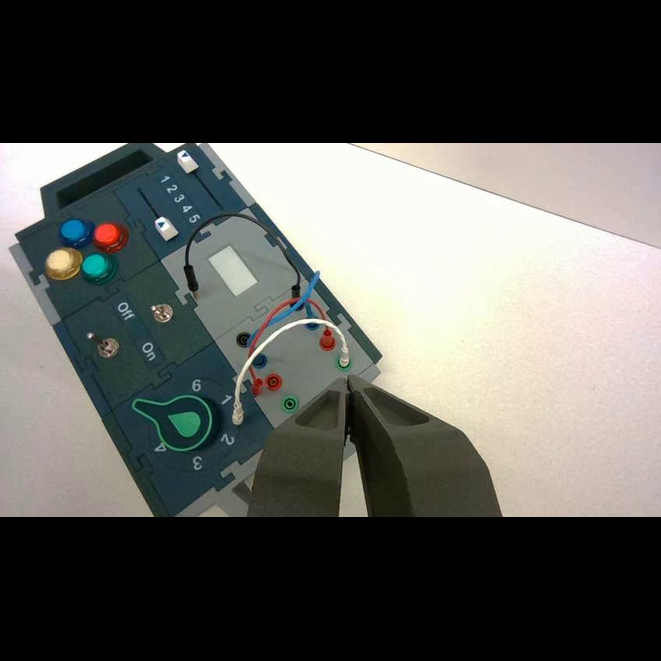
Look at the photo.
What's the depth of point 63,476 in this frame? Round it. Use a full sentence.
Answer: The scene depth at point 63,476 is 26 centimeters.
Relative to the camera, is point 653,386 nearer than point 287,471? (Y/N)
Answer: N
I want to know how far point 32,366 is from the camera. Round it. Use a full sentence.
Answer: Relative to the camera, point 32,366 sits at a depth of 29 centimeters.
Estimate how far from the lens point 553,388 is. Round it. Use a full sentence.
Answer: Measured from the camera, point 553,388 is 28 centimeters away.
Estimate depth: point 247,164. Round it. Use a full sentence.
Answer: The z-distance from the camera to point 247,164 is 35 centimeters.
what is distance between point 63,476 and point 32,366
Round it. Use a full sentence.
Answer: The distance of point 63,476 from point 32,366 is about 10 centimeters.
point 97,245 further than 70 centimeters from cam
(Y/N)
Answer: N
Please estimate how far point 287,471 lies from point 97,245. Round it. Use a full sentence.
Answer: The real-world distance between point 287,471 and point 97,245 is approximately 34 centimeters.
